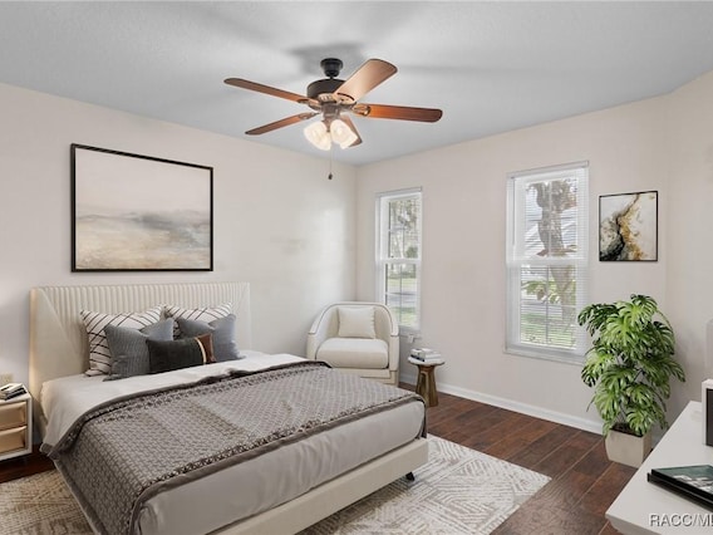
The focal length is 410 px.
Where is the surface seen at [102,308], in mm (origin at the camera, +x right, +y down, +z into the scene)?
(-2096, 336, 3297)

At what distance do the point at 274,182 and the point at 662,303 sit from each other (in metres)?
3.77

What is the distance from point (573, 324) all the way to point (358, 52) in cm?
297

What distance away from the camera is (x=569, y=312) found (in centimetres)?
384

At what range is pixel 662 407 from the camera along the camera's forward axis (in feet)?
10.5

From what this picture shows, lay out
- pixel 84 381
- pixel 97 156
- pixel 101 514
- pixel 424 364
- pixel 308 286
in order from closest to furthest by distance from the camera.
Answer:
1. pixel 101 514
2. pixel 84 381
3. pixel 97 156
4. pixel 424 364
5. pixel 308 286

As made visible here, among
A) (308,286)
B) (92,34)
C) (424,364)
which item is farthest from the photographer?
(308,286)

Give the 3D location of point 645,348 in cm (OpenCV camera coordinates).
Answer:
(204, 57, 299)

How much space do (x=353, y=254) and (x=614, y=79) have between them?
339cm

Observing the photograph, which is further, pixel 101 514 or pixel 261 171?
pixel 261 171

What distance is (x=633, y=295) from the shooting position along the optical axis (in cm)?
336

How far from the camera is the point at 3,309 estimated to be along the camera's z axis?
292 cm

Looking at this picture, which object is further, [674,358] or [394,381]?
[394,381]

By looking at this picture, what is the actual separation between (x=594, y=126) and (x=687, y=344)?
1.87 m

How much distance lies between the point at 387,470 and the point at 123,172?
10.5 ft

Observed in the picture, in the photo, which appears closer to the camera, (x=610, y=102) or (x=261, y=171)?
(x=610, y=102)

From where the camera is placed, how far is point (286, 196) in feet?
15.6

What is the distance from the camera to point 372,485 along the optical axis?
235cm

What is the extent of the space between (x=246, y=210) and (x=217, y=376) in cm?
209

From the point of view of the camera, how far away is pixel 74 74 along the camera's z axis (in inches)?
109

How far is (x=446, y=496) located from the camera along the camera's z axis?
256cm

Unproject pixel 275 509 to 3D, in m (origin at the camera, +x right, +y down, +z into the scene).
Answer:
(-0.38, 1.13, 1.91)

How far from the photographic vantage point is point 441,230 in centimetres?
467
